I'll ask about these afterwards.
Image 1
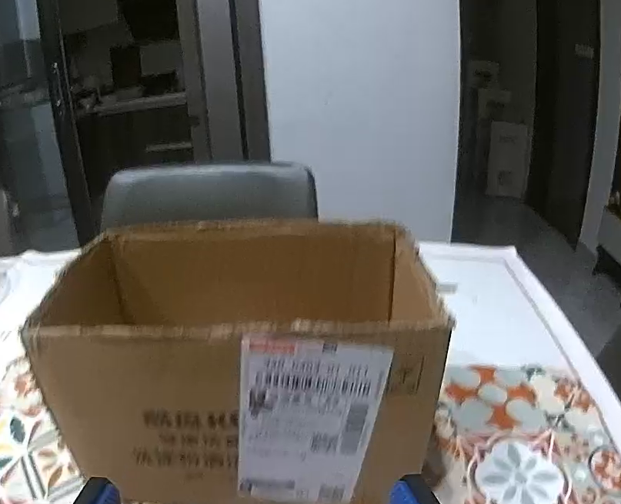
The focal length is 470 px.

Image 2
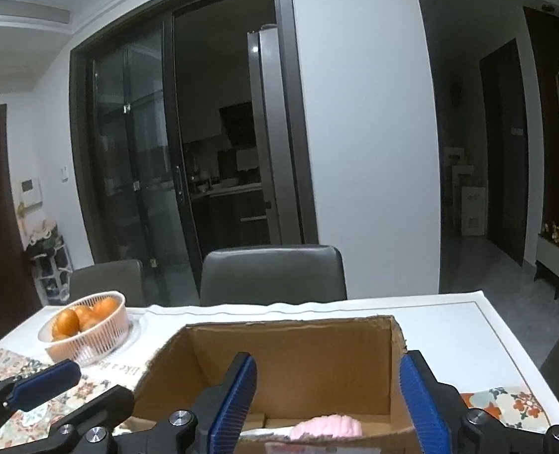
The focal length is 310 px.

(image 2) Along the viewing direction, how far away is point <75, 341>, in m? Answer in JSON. {"answer_m": 0.49}
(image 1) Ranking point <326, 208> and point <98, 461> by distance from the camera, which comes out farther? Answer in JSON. {"answer": "point <326, 208>"}
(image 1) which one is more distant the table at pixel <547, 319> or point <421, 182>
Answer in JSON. {"answer": "point <421, 182>"}
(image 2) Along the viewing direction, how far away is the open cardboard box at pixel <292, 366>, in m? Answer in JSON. {"answer_m": 0.30}
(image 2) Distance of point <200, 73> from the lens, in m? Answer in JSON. {"answer_m": 3.37}
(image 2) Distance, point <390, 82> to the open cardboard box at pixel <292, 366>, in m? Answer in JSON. {"answer_m": 1.28}
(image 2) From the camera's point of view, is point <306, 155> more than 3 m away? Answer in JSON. {"answer": false}
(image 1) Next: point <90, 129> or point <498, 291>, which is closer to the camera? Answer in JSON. {"answer": "point <498, 291>"}
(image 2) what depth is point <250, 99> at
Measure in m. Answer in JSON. {"answer_m": 3.37}
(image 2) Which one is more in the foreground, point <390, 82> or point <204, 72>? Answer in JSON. {"answer": "point <390, 82>"}
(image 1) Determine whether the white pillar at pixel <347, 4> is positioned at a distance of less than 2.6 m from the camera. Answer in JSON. {"answer": true}
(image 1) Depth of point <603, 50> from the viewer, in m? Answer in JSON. {"answer_m": 2.08}
